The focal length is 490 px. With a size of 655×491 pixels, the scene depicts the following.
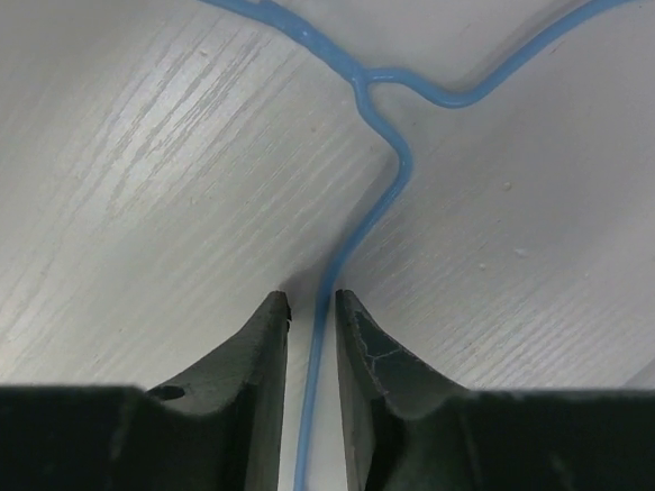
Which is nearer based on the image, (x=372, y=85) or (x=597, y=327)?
(x=372, y=85)

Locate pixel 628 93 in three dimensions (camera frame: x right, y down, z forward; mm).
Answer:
(81, -41, 132)

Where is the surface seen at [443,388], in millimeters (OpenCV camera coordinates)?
(19, 23, 78)

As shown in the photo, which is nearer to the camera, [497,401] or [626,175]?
[497,401]

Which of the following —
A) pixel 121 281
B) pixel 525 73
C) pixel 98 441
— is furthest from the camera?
pixel 121 281

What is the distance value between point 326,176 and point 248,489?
9.4cm

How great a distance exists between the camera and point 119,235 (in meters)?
0.147

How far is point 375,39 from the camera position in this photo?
12.9cm

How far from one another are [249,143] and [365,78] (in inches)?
1.45

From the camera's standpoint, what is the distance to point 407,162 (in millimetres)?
139

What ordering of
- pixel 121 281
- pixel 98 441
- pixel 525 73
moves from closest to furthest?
pixel 98 441 < pixel 525 73 < pixel 121 281

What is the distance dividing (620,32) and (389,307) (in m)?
0.098

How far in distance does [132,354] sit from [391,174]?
10.2 cm

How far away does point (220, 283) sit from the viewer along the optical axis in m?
0.151

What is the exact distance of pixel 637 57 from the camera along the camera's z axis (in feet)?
0.425

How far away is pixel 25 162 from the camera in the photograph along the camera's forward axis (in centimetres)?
14.1

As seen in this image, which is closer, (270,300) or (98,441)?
(98,441)

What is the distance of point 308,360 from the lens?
0.520 ft

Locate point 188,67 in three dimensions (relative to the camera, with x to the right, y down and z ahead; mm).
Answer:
(-38, -49, 132)

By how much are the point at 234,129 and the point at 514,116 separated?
0.256 feet

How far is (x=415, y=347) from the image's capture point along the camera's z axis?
15.6 centimetres

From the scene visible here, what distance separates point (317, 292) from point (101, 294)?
69 mm

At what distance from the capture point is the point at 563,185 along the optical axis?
0.140 m
